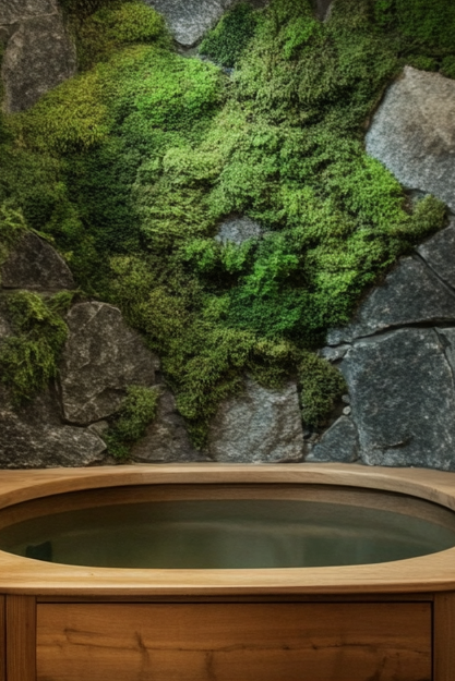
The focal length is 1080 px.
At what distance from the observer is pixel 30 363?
9.88 ft

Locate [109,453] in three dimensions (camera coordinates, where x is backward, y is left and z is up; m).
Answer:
(-3.06, 0.33, -0.32)

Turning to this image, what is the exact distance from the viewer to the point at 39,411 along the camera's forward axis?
3.05 meters

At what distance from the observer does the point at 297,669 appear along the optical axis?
213 centimetres

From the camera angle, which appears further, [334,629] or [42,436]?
[42,436]

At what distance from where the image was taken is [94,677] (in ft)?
6.95

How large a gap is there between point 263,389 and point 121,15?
3.69 feet

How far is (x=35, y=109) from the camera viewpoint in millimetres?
2983

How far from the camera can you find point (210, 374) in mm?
3039

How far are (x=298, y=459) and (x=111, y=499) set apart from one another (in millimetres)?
534

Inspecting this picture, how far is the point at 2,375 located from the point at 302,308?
86 centimetres

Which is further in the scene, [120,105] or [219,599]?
[120,105]

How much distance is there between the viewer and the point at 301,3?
9.67 feet

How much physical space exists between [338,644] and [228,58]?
63.6 inches

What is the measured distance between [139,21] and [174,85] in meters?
0.21

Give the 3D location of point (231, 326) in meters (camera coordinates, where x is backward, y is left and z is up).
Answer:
(-3.05, -0.01, 0.04)

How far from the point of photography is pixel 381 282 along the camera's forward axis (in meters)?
3.03

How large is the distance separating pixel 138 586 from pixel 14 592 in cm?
24

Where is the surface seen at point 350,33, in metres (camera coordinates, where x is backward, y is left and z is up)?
(-2.95, -0.34, 0.85)

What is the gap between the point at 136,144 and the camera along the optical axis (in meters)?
2.99

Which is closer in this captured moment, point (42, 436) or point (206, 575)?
point (206, 575)
